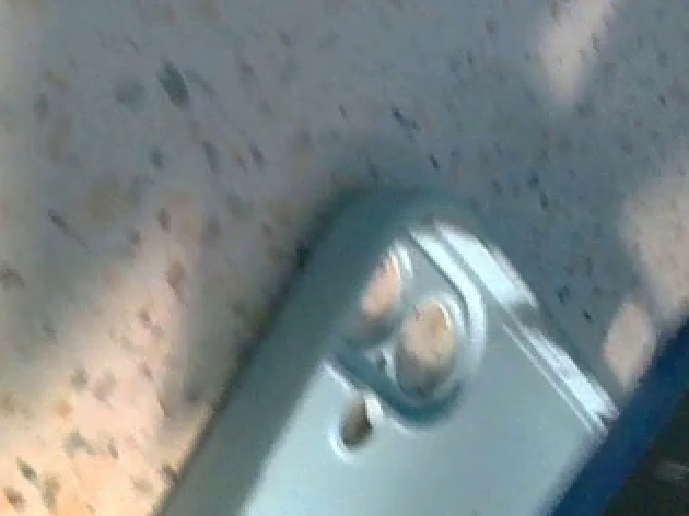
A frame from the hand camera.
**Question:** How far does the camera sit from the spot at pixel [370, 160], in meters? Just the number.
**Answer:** 0.120

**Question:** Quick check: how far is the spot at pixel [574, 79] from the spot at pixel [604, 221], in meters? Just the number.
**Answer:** 0.032

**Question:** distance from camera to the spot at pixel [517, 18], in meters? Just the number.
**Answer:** 0.141

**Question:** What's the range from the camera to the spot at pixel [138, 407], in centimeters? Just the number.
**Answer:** 9.7

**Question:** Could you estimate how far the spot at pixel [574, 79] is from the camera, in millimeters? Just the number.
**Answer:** 157

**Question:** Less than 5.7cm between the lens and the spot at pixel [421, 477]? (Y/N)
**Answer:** N.

